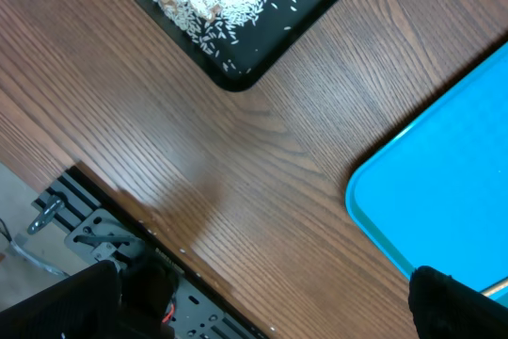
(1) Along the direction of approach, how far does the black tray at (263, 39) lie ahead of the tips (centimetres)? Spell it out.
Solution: twenty-five centimetres
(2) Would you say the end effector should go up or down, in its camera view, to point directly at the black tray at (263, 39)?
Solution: up
